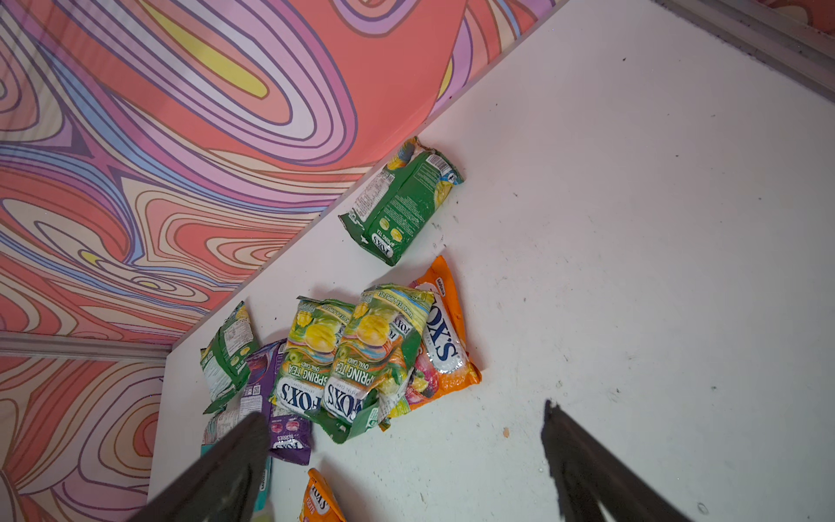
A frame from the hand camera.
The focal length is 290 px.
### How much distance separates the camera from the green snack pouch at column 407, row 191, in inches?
15.3

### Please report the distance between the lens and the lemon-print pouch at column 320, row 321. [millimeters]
416

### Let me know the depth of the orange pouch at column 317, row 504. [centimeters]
33.0

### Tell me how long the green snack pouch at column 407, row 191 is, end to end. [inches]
6.3

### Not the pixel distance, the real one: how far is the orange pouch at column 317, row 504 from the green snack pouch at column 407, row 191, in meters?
0.363

